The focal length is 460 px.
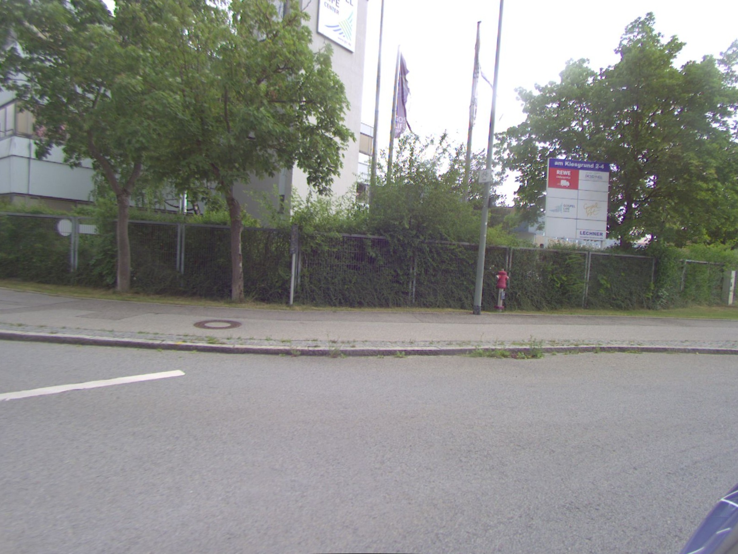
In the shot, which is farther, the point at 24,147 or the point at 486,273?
the point at 24,147

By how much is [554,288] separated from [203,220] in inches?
384

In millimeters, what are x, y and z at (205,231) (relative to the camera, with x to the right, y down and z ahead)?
(-3959, -1058, 11071)

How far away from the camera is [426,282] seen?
11.7 m

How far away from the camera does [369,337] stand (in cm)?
737

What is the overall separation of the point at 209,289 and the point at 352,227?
3662 mm

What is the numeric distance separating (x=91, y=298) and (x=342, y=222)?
560cm

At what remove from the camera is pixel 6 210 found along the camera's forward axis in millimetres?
11832

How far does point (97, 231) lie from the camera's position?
1094 centimetres

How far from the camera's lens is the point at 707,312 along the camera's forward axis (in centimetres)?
1427

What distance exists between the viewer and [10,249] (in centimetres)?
1194

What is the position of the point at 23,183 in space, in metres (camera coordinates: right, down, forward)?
(-16.89, -4.36, 22.26)

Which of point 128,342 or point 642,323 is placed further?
point 642,323

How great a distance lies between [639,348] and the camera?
8.13 metres

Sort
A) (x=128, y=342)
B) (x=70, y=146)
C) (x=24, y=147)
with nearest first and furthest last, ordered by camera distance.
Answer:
(x=128, y=342) → (x=70, y=146) → (x=24, y=147)

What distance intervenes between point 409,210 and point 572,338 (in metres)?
4.70

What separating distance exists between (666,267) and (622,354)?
30.4ft

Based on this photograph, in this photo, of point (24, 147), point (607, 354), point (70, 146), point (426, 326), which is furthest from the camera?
point (24, 147)

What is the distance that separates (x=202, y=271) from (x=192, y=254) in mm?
451

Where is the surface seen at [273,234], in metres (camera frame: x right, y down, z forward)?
(-2.21, -0.94, 10.61)

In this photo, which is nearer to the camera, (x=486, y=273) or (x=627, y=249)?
(x=486, y=273)

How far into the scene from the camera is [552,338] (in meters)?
8.39

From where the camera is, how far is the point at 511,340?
8024 millimetres
